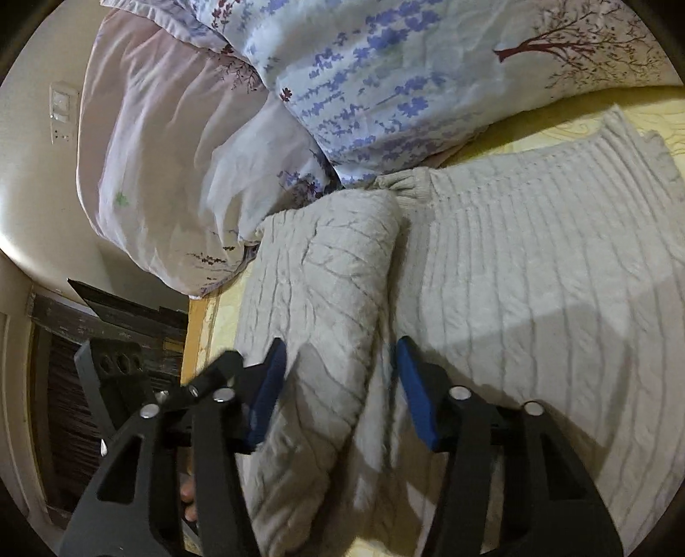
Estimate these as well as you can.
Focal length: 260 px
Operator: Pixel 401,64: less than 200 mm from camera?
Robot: Yes.
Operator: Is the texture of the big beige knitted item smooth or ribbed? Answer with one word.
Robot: Ribbed
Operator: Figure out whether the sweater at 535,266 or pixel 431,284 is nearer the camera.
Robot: sweater at 535,266
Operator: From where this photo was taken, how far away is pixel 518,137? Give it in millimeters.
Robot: 125
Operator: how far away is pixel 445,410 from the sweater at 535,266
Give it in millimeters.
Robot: 74
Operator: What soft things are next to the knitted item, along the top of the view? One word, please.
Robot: Pillows
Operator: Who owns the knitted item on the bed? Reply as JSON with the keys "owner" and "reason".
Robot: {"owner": null, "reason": "The photo can't show who owns it."}
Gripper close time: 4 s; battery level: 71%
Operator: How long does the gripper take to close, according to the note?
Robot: It takes 4 s.
